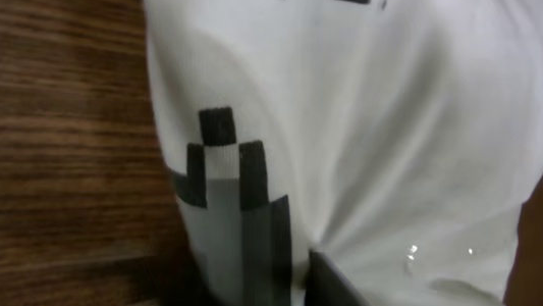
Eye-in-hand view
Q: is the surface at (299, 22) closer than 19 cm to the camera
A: yes
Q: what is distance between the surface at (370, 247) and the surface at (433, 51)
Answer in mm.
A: 74
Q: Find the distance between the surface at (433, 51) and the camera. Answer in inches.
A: 4.6
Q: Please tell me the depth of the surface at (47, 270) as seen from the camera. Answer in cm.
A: 7.6
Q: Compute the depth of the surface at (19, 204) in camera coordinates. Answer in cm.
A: 7.0
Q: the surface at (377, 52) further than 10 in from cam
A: no
